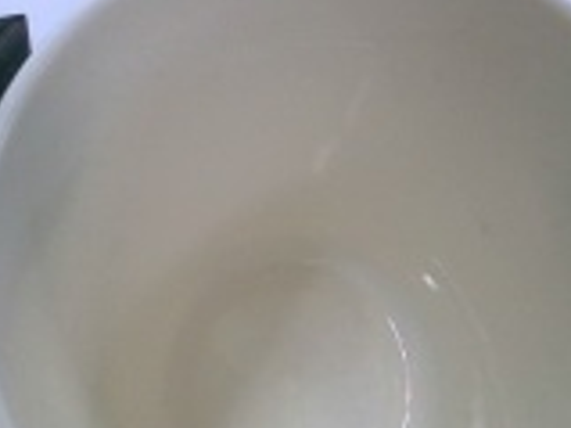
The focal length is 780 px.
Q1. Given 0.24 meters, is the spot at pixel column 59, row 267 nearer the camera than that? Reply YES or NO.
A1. YES

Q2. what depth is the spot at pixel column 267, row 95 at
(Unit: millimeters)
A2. about 107 millimeters

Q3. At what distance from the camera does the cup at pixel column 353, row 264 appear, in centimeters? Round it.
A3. about 12 centimeters

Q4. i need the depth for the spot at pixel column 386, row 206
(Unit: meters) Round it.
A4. about 0.12 meters

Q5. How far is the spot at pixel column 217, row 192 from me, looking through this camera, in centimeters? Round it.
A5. about 11 centimeters

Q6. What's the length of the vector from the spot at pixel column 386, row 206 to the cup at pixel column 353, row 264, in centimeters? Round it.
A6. about 1 centimeter

